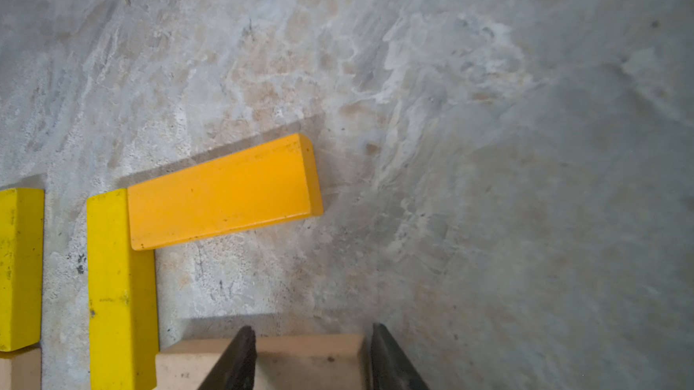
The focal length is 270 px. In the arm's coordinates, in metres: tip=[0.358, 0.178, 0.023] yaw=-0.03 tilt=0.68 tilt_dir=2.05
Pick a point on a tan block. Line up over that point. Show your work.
Tan block: pixel (311, 369)
Going straight down, the gripper lands at: (316, 329)
Offset right in the image ≈ 0.001 m
Offset up in the image ≈ -0.009 m
Image right, in the arm's axes = (cos(yaw), sin(yaw)) = (cos(-0.03), sin(-0.03)) = (1.000, -0.030)
Image up, in the arm's axes = (-sin(yaw), cos(yaw)) = (0.030, 1.000)
Move = offset right * image right + offset up * image up = 0.001 * (1.000, -0.030) + (-0.009) * (0.030, 1.000) = (0.001, -0.009) m
Target = tip + move = (0.358, 0.178) + (0.001, -0.009) = (0.359, 0.169) m
Distance to move = sqrt(0.001^2 + (-0.009)^2) = 0.009 m
Already lined up (within 0.02 m)? 0.009 < 0.02, so yes
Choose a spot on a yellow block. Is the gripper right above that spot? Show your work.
Yellow block: pixel (253, 188)
Going straight down, the gripper lands at: (316, 329)
Offset right in the image ≈ -0.023 m
Offset up in the image ≈ 0.050 m
Image right, in the arm's axes = (cos(yaw), sin(yaw)) = (cos(-0.03), sin(-0.03)) = (1.000, -0.030)
Image up, in the arm's axes = (-sin(yaw), cos(yaw)) = (0.030, 1.000)
Move = offset right * image right + offset up * image up = -0.023 * (1.000, -0.030) + 0.050 * (0.030, 1.000) = (-0.021, 0.051) m
Target = tip + move = (0.358, 0.178) + (-0.021, 0.051) = (0.337, 0.229) m
Distance to move = sqrt((-0.021)^2 + 0.051^2) = 0.055 m
Lined up (within 0.02 m)? 0.055 >= 0.02, so no
